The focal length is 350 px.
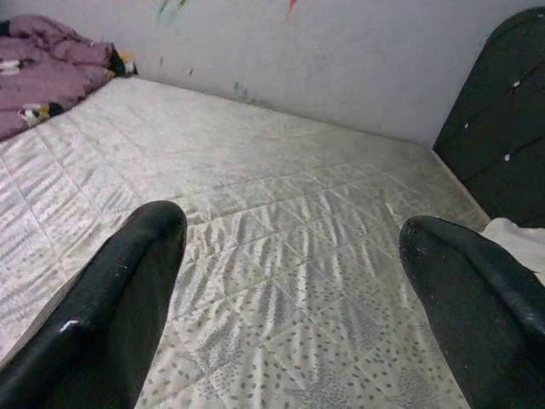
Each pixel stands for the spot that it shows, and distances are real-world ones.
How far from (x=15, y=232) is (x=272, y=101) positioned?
1.034m

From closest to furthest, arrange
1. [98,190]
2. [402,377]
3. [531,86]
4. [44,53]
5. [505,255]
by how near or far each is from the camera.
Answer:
[505,255] < [402,377] < [98,190] < [531,86] < [44,53]

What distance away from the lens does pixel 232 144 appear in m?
1.062

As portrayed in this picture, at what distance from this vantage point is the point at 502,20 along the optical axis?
1.200 metres

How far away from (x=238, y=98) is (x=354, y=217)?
79.1 centimetres

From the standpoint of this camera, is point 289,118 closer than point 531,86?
No

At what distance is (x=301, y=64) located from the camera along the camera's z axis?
132.7 centimetres

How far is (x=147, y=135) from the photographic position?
3.251 ft

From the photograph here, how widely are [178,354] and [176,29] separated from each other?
3.967 ft

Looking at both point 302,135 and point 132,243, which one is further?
point 302,135

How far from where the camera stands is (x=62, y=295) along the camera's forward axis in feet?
0.203

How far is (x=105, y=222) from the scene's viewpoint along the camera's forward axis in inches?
25.98

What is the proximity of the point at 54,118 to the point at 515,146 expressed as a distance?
1.299 m

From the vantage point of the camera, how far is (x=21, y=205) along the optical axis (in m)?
0.647

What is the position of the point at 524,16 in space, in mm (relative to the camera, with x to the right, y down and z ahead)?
(808, -604, 1123)

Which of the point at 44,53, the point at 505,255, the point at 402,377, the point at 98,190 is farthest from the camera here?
the point at 44,53

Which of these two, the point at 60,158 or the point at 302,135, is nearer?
the point at 60,158

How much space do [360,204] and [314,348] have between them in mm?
487

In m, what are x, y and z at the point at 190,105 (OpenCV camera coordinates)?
(-0.305, -0.354, 1.250)

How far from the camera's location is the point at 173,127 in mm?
1070

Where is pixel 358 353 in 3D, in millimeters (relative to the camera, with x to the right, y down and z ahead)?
(133, 236, 547)

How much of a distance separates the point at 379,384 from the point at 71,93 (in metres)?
1.116

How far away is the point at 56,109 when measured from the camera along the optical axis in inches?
38.40
